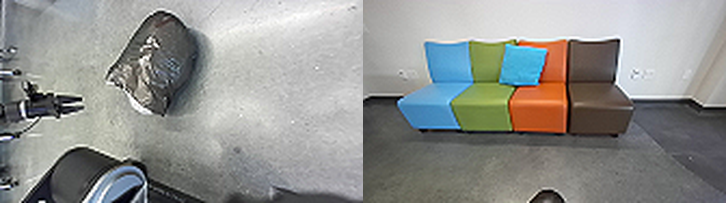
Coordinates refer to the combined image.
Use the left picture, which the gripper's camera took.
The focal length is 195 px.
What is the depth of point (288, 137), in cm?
53.7
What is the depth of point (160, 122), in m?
0.81
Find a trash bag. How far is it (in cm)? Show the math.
Pixel: (163, 65)
Endpoints: (130, 101), (183, 26)
Apparent size = √((183 - 130)² + (101 - 26)²) = 92 px
Physical size ≈ 29.5 cm
Distance = focal length × physical size / apparent size = 195 × 29.5 / 92 = 62.5 cm
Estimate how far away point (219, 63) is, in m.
0.67
